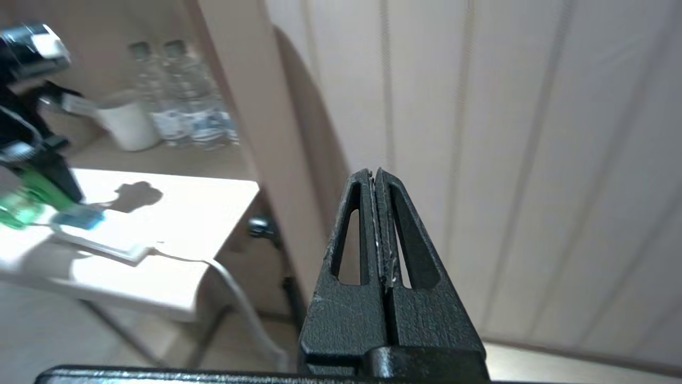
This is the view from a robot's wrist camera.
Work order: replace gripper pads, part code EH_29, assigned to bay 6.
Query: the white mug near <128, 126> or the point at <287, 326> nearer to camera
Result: The white mug near <128, 126>
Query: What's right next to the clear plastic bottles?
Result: A white mug is next to the bottles.
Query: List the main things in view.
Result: Black gripper, table, bottles, mug, cable, panelled wall
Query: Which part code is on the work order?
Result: The part code is EH_29.
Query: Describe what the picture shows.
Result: A black gripper with its fingers together points at a pale panelled surface, with a brightly lit white table, a mug and plastic bottles off to the left.
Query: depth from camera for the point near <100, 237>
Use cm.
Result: Roughly 44.5 cm
